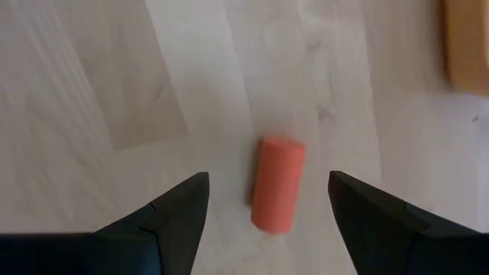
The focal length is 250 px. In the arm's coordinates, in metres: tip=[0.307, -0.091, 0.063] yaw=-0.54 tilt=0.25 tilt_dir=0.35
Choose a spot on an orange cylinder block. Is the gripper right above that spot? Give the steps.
Orange cylinder block: at (279, 183)
Spot straight below the gripper: (246, 148)
Gap right in the image ≈ 0.017 m
Gap up in the image ≈ -0.018 m
Image right, in the arm's axes = (cos(yaw), sin(yaw)) = (cos(-0.54), sin(-0.54)) = (0.858, -0.514)
Image up, in the arm's axes = (-sin(yaw), cos(yaw)) = (0.514, 0.858)
Move = gap right · image right + gap up · image up = 0.017 · (0.858, -0.514) + (-0.018) · (0.514, 0.858) = (0.005, -0.024) m
Goal = tip + move = (0.307, -0.091) + (0.005, -0.024) = (0.312, -0.115) m
Distance to move = √(0.005² + (-0.024)²) = 0.025 m
Lined up (within 0.02 m)? 0.025 ≥ 0.02, so no
